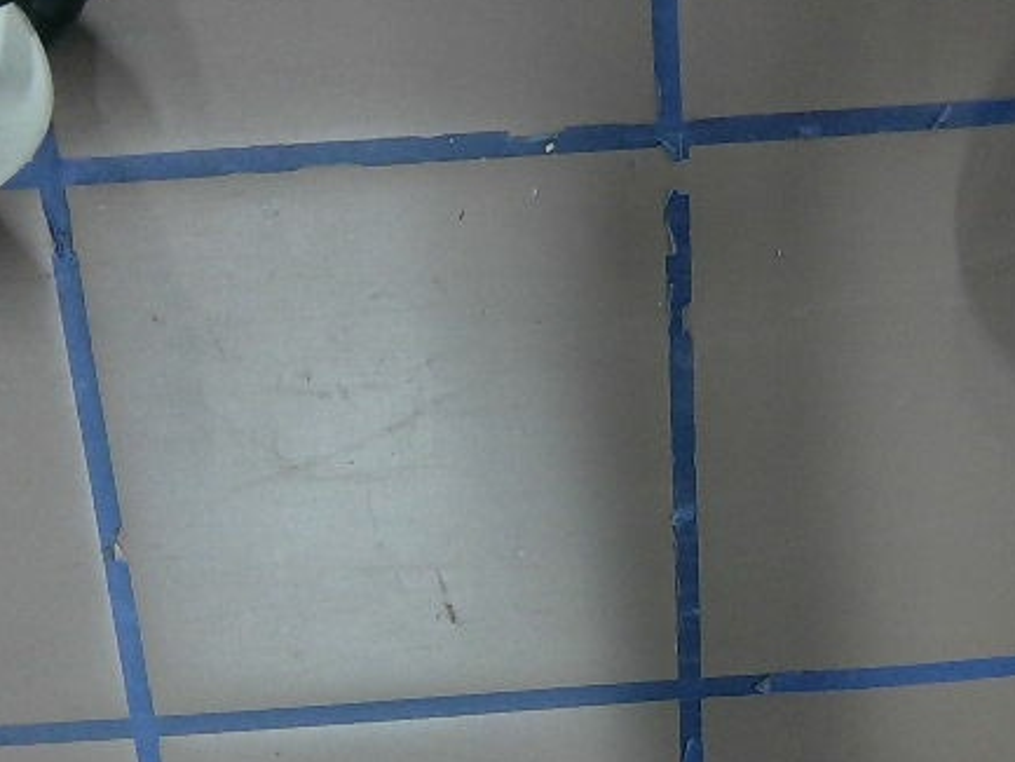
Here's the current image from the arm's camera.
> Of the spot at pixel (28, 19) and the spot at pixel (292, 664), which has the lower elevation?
The spot at pixel (292, 664).
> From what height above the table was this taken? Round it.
0.43 meters.
